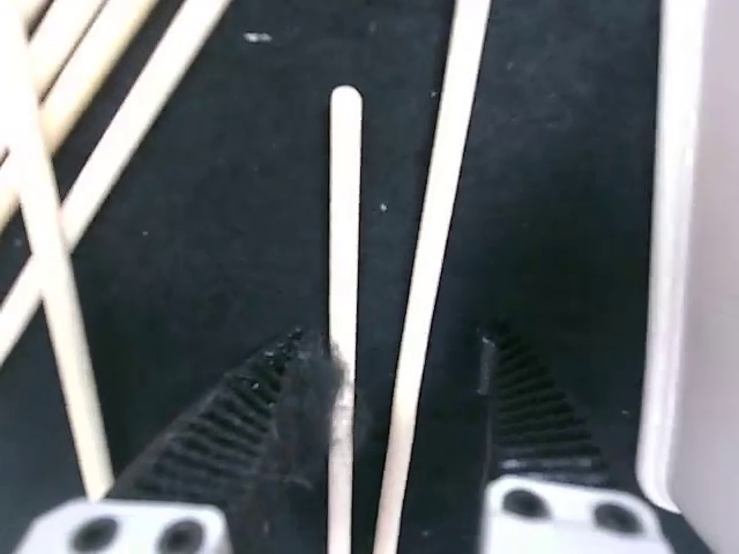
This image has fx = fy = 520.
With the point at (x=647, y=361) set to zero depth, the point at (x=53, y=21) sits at -0.028 meters.
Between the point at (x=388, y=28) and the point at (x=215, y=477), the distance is 0.084 meters.
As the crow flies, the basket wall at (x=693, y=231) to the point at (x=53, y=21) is 0.130 meters.
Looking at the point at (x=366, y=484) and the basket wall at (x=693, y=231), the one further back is the point at (x=366, y=484).
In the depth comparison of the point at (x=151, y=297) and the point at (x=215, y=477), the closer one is the point at (x=215, y=477).
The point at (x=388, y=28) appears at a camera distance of 0.098 meters.
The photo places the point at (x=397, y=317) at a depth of 0.117 meters.
